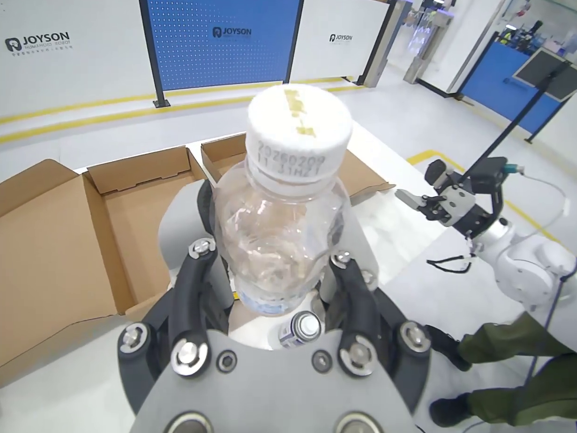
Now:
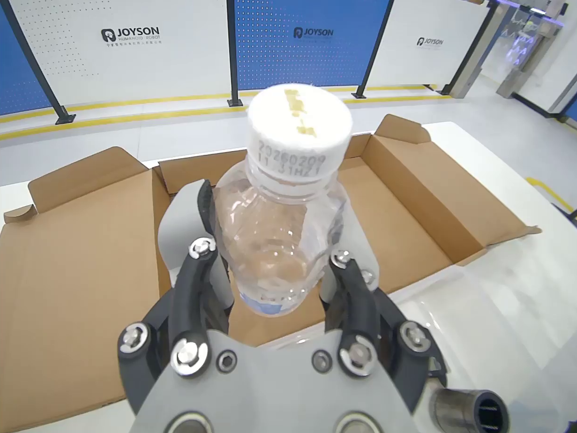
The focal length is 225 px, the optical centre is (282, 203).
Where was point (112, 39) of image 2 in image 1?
[18, 48]
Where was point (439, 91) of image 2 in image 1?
[355, 82]
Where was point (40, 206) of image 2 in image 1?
out of view
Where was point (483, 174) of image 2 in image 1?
[362, 151]
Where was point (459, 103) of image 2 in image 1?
[372, 92]
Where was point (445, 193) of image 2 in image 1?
hidden
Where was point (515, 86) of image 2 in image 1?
[418, 72]
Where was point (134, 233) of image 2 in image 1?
[76, 225]
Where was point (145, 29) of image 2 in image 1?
[53, 35]
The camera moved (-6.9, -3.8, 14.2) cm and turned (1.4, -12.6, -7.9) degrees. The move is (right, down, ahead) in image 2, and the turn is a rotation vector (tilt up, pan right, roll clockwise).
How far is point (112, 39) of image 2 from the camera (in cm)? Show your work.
Match in image 1: (18, 48)
Lens distortion: too large to triangulate
Estimated depth ≈ 155.8 cm
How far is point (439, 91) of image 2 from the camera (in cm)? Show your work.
Match in image 1: (355, 82)
Lens distortion: too large to triangulate
Estimated depth ≈ 325.9 cm
